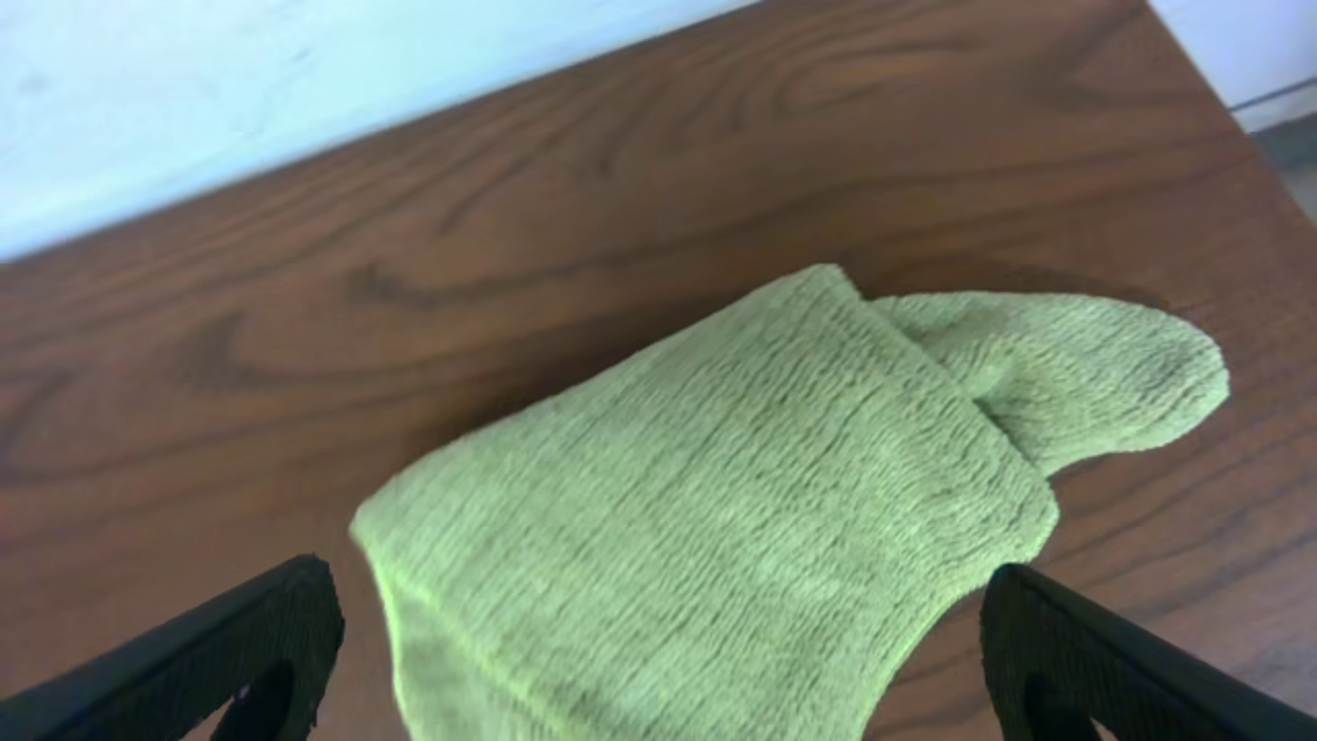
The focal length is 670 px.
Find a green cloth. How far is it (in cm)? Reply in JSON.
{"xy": [673, 558], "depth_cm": 20.3}
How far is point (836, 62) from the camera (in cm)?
30.4
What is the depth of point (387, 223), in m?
0.294
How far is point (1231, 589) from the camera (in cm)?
23.7
